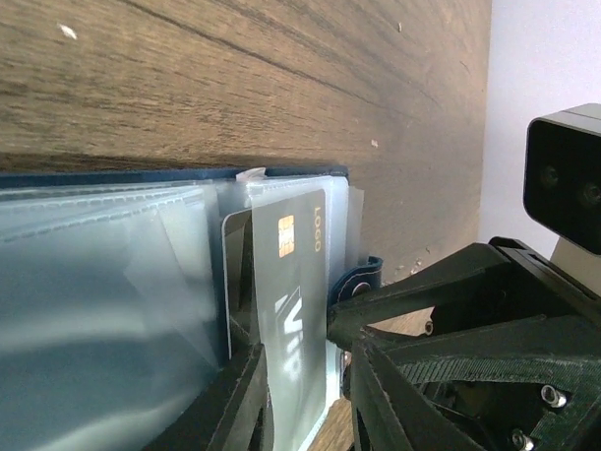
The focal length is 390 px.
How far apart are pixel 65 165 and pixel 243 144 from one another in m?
0.050

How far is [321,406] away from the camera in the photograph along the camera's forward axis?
143mm

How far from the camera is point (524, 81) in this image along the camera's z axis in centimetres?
59.0

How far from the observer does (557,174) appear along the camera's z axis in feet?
0.440

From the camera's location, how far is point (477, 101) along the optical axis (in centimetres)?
50.4

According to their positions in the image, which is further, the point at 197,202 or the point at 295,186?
the point at 295,186

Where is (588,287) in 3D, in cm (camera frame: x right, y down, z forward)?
(11.3, 2.4, 14.8)

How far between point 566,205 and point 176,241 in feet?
0.434

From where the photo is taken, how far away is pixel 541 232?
597 millimetres

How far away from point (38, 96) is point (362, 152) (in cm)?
14.3

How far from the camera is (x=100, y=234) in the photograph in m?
0.062

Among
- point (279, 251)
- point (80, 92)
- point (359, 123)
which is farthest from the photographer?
point (359, 123)

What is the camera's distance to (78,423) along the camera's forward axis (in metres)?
0.061

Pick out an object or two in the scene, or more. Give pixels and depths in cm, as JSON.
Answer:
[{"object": "table", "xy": [234, 75], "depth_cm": 10.5}, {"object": "card", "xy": [294, 311], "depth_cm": 11.7}]

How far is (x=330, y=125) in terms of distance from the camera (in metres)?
0.155

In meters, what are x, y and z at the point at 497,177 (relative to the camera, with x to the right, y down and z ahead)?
(0.322, -0.078, 0.623)

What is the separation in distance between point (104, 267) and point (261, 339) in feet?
0.165

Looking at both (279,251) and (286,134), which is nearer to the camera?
(279,251)
